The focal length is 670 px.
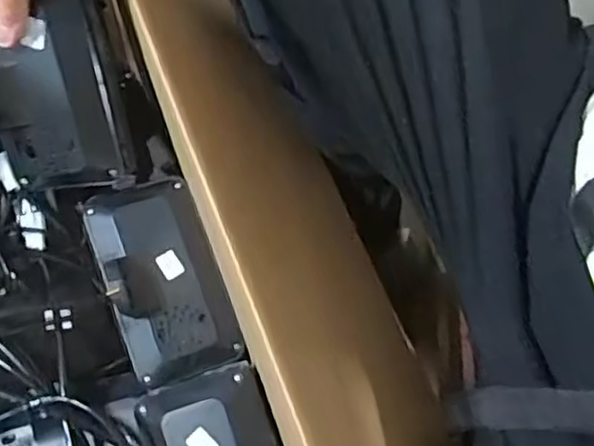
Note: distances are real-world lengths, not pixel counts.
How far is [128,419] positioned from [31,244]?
0.16 meters

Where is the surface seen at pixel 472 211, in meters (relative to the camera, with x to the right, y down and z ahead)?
(0.123, -0.008, 0.485)

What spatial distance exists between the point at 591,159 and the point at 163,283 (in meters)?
0.32

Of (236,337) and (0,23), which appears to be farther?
(236,337)

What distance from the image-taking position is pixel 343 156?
2.030 feet

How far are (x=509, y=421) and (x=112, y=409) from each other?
298 mm

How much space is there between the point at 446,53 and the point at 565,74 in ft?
0.29

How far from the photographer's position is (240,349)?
54.2 centimetres

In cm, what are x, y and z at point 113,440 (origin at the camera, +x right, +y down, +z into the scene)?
(-13.8, 16.4, 49.1)

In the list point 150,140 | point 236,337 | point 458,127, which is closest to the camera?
point 458,127

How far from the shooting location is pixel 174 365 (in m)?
0.52

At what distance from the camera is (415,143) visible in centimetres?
49.4

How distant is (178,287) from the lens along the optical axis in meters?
0.53

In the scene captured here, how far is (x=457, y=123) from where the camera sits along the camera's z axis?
1.627ft

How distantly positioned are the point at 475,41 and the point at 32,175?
13.68 inches

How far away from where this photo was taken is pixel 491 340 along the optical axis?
448mm

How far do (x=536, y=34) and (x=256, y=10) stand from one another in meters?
0.20

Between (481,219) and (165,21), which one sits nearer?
(481,219)

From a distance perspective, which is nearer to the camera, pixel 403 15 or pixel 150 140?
pixel 403 15

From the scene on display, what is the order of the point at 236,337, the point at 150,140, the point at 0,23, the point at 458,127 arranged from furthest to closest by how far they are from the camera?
1. the point at 150,140
2. the point at 236,337
3. the point at 458,127
4. the point at 0,23

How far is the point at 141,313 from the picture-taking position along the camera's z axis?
0.51 metres

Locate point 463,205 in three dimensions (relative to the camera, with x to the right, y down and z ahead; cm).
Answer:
(11.8, -1.2, 48.6)

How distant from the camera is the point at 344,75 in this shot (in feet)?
1.62
